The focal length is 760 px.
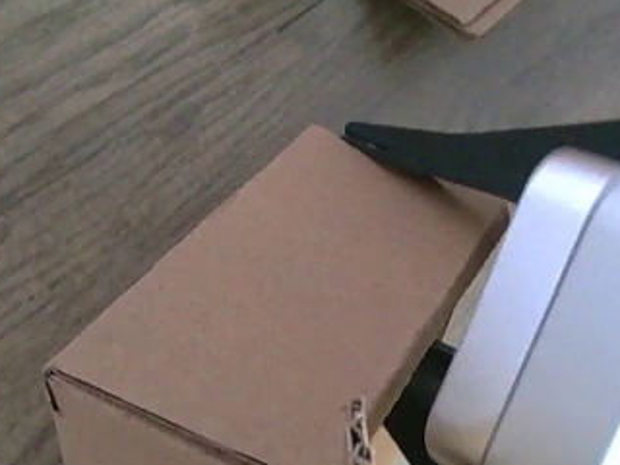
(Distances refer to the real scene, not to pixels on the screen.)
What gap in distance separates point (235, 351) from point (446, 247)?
0.050 meters

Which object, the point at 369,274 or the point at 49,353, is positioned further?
the point at 49,353

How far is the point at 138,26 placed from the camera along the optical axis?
0.315 metres

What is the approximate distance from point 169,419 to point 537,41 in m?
0.334

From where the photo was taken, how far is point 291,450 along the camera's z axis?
121 millimetres

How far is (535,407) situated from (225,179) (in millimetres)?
249

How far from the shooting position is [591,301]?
79 millimetres

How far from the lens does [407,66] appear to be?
0.364 metres

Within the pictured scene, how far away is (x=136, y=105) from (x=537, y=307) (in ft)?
0.826

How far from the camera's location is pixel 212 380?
5.22 inches

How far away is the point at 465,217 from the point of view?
165 mm

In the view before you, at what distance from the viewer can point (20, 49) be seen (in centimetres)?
29.6

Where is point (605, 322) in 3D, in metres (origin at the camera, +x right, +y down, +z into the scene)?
(0.031, 0.009, 0.078)

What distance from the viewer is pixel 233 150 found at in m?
0.323

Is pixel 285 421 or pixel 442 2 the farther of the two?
pixel 442 2

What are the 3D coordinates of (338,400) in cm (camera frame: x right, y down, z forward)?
(0.5, 2.9, 12.9)

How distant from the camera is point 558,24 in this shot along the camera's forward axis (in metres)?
0.406

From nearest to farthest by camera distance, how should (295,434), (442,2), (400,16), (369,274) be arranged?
1. (295,434)
2. (369,274)
3. (442,2)
4. (400,16)

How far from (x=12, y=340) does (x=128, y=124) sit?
0.307 ft

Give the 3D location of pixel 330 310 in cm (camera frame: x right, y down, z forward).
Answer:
(0.4, 1.5, 14.7)

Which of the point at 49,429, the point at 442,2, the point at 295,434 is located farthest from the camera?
the point at 442,2

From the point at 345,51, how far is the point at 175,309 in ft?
0.760

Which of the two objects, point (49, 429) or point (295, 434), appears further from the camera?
point (49, 429)
